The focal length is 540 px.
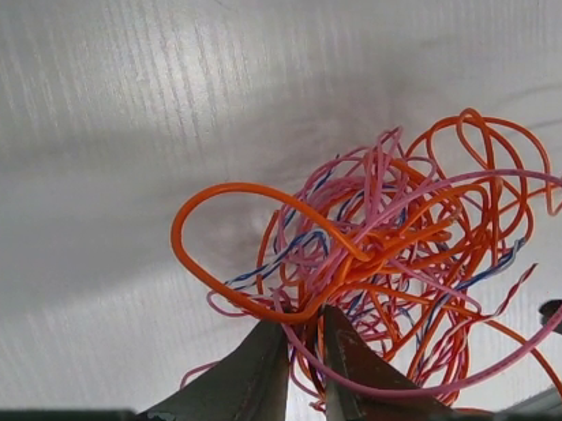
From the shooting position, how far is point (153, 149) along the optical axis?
17.2cm

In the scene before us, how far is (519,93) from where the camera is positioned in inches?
8.47

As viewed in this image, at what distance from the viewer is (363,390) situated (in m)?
0.084

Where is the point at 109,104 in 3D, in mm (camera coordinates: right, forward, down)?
(-52, 165, -31)

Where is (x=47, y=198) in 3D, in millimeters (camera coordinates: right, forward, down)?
(-72, 165, -3)

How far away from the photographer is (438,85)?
202 millimetres

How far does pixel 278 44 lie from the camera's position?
0.584ft

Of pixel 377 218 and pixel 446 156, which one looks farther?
pixel 446 156

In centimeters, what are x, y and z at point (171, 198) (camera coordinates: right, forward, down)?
(-3.7, 17.8, -0.4)

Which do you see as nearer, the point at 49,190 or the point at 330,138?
the point at 49,190

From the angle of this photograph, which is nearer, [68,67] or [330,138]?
[68,67]

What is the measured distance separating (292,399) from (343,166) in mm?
97

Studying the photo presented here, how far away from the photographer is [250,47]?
17.5 centimetres

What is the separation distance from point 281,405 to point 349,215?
0.070 meters

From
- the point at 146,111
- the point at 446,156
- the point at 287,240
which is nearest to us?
the point at 146,111

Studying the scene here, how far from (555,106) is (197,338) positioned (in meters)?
0.174

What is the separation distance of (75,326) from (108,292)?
1.6 centimetres

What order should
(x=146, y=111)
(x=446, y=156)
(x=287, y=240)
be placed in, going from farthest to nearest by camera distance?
(x=446, y=156)
(x=287, y=240)
(x=146, y=111)

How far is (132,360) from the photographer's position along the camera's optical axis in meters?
0.187

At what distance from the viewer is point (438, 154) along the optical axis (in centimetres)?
20.9

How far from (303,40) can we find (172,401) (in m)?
0.132

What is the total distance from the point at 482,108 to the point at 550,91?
3.5 centimetres

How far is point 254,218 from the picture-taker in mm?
189
